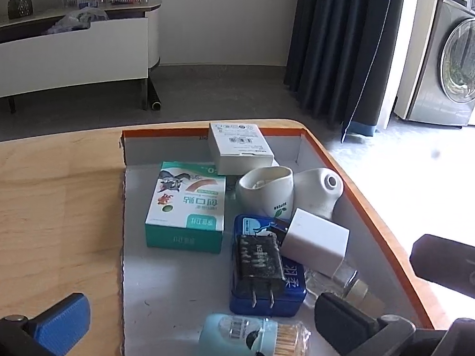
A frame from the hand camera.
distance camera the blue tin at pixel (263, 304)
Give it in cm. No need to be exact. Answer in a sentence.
In camera coordinates, the blue tin at pixel (263, 304) has a depth of 24 centimeters.

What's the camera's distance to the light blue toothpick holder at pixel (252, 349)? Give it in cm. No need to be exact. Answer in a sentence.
The light blue toothpick holder at pixel (252, 349) is at a depth of 19 centimeters.

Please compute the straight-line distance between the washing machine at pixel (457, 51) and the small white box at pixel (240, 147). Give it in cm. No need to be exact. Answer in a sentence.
Taking depth into account, the washing machine at pixel (457, 51) and the small white box at pixel (240, 147) are 164 centimeters apart.

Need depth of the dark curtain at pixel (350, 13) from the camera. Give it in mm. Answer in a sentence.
Seen from the camera, the dark curtain at pixel (350, 13) lies at a depth of 1013 millimeters.

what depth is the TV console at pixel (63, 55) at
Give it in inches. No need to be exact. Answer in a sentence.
Along the camera's viewing axis, the TV console at pixel (63, 55) is 39 inches out.

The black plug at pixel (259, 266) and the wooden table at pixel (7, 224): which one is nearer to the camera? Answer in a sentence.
Of the black plug at pixel (259, 266) and the wooden table at pixel (7, 224), the camera is closer to the black plug.

